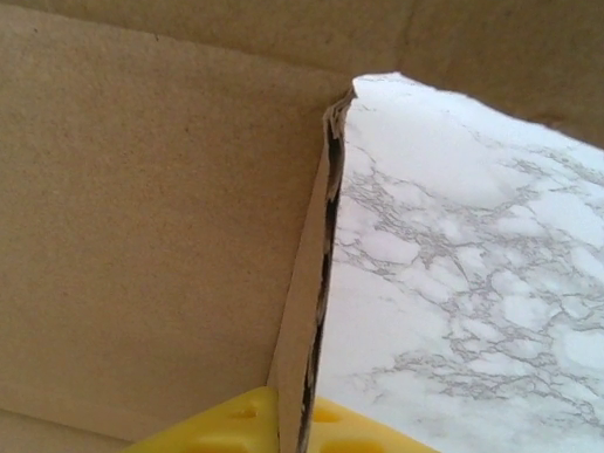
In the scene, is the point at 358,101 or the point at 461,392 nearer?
the point at 461,392

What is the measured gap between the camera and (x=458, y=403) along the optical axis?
0.26 m

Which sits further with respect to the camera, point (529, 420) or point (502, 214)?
point (502, 214)

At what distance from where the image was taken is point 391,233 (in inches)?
12.43

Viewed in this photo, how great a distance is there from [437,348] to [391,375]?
0.113 ft

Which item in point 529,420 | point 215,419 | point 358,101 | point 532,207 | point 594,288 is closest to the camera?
point 215,419

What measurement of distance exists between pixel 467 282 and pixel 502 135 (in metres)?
0.15

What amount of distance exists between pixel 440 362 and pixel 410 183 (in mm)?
133

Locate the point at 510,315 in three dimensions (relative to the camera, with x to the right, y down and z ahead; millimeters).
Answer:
(132, 57, 296)

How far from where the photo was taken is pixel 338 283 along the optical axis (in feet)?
0.94

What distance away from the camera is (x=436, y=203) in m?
0.34

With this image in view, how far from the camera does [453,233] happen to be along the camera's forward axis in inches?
12.78

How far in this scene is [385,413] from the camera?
0.816 feet

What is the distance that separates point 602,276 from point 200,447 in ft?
1.11

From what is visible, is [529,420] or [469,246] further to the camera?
[469,246]

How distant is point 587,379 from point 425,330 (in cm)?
10.1

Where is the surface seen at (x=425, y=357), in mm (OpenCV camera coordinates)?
(72, 77, 270)

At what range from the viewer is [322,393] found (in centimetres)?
24.9

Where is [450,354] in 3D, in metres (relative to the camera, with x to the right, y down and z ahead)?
(0.087, 0.076, 0.274)

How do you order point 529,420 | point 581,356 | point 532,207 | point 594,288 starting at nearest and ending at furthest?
point 529,420 → point 581,356 → point 594,288 → point 532,207

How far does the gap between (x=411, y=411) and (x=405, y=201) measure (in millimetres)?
144

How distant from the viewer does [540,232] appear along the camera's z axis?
1.111ft

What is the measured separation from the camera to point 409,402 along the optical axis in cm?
25.4
